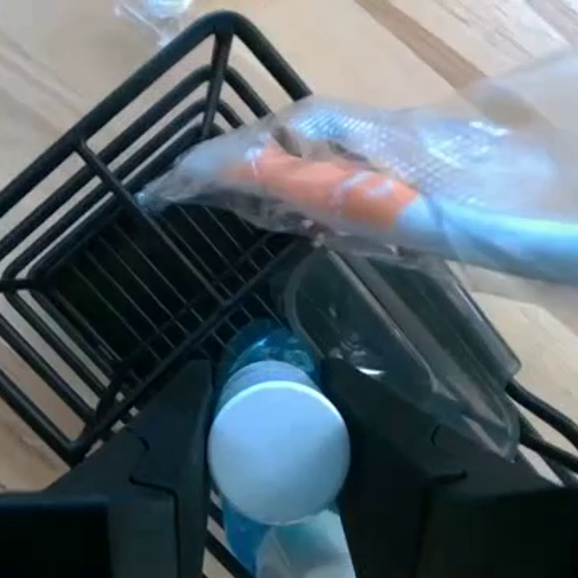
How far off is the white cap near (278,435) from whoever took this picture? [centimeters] 8.0 cm
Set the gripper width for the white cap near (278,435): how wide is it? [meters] 0.022 m
